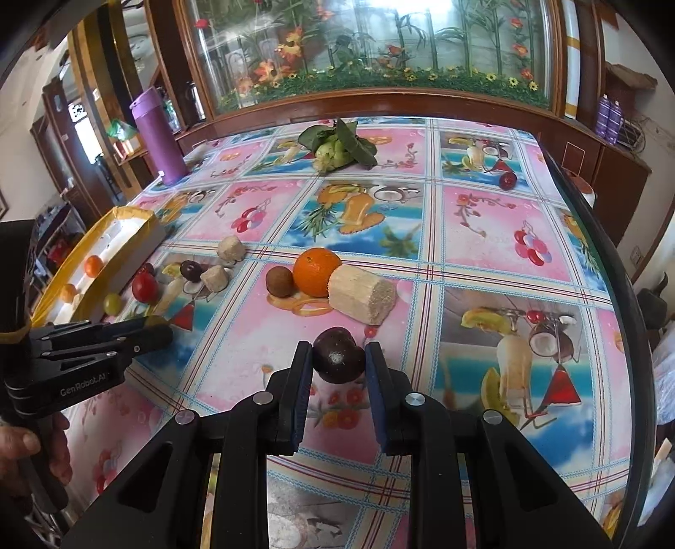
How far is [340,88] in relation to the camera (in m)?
0.950

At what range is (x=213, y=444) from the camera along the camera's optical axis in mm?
61

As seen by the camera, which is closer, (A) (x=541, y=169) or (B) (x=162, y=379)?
(B) (x=162, y=379)

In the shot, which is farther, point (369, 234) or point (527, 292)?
point (369, 234)

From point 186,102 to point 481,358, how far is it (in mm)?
1827

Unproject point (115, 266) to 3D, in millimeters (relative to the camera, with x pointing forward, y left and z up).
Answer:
(217, 251, 18)

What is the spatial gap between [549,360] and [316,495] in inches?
6.38

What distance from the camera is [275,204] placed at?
282 millimetres

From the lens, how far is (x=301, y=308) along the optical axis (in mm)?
182

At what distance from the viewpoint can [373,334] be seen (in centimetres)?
16.0

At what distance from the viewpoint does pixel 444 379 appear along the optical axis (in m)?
0.133

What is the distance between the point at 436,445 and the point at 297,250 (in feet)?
0.627

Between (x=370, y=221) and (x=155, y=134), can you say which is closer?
(x=370, y=221)

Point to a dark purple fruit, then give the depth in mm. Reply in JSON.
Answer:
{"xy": [338, 363], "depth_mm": 113}

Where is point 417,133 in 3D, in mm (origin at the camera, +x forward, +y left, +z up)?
(338, -126, 229)

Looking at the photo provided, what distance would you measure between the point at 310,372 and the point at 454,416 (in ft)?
0.196

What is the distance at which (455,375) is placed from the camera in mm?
133

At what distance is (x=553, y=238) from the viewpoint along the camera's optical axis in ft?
0.608
